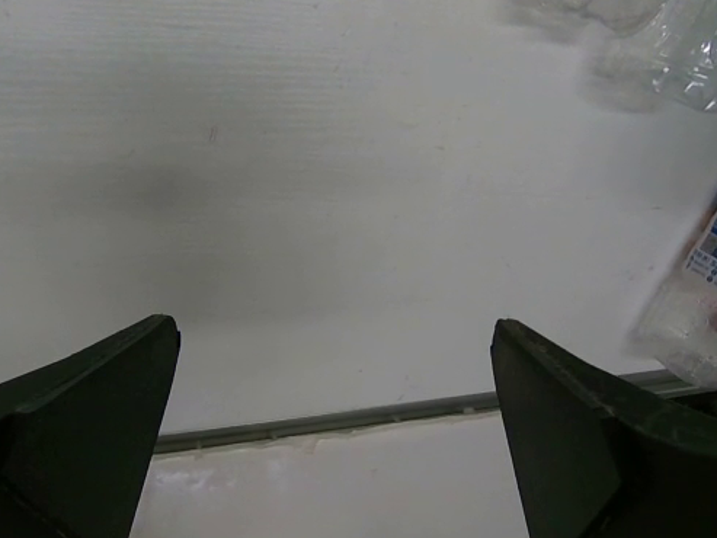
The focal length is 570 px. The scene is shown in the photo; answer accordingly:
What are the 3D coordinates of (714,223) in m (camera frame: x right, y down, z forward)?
(0.248, -0.032, 0.397)

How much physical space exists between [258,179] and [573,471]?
23.7 centimetres

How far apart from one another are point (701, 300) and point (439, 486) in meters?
0.253

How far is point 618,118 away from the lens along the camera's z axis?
1.134 feet

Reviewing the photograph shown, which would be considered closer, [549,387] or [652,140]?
[549,387]

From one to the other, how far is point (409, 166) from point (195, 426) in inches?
8.64

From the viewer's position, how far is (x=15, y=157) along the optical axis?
0.259 meters

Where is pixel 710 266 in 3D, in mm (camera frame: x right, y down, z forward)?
(248, -2, 402)

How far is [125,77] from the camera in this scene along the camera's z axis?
0.255m

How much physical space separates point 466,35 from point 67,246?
0.757 feet

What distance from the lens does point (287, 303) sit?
0.346m

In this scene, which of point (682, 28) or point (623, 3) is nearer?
point (623, 3)

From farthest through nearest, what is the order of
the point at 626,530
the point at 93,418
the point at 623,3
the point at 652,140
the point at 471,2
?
the point at 652,140 → the point at 471,2 → the point at 623,3 → the point at 93,418 → the point at 626,530

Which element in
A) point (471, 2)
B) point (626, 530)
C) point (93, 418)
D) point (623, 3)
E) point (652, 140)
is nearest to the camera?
point (626, 530)

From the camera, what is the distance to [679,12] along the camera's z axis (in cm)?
30.3

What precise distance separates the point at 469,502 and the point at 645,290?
238 mm

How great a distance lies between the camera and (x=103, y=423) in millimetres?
109

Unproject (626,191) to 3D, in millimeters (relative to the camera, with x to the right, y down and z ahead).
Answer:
(177, -52, 378)

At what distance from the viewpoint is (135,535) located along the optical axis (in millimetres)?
411

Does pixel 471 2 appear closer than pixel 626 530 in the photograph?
No

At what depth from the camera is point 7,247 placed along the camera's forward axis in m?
0.280

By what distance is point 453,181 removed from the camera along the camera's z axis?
335 mm

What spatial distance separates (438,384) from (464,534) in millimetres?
202
